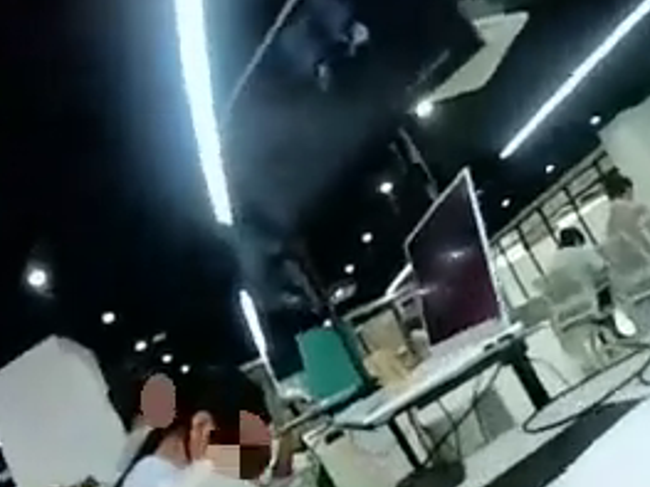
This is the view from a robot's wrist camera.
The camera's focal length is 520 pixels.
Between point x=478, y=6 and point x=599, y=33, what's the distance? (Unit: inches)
63.9 in
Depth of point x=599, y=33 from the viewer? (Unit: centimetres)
393.9 cm
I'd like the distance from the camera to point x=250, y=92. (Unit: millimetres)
1099 mm
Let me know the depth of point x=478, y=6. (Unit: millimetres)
3152 mm
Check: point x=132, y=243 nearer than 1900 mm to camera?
nope
